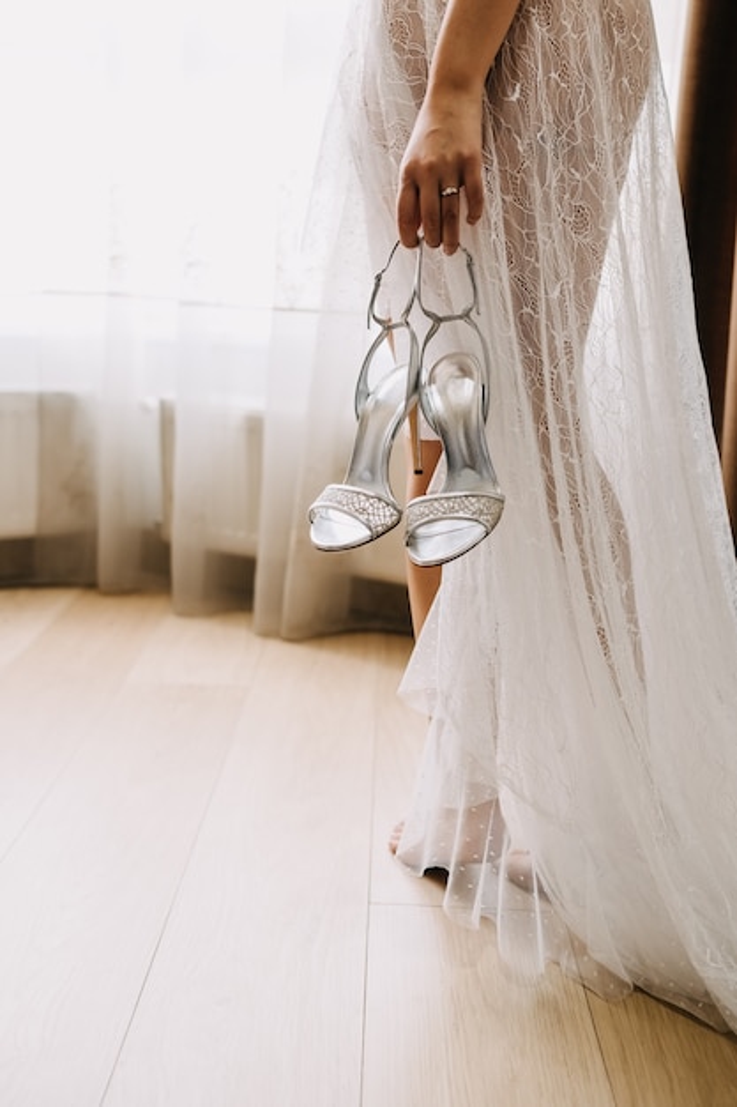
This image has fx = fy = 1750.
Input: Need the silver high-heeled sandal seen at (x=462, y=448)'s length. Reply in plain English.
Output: Estimated 0.31 metres.
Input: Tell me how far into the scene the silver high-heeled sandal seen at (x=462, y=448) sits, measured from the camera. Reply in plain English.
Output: 1.76 metres or so.
